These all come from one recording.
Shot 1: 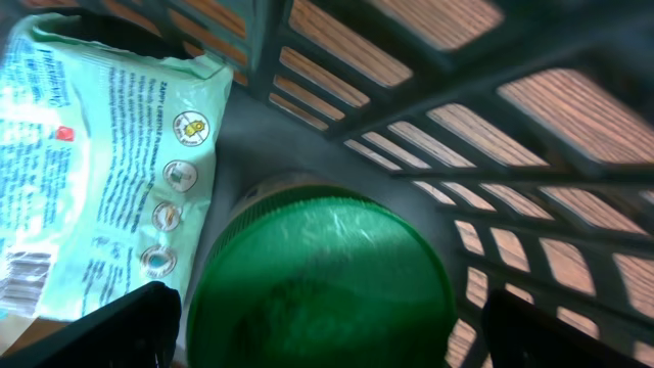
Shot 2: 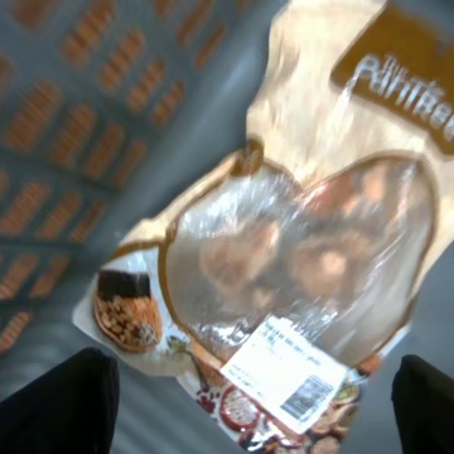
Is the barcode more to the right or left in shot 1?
left
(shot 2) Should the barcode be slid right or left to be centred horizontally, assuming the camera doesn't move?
left
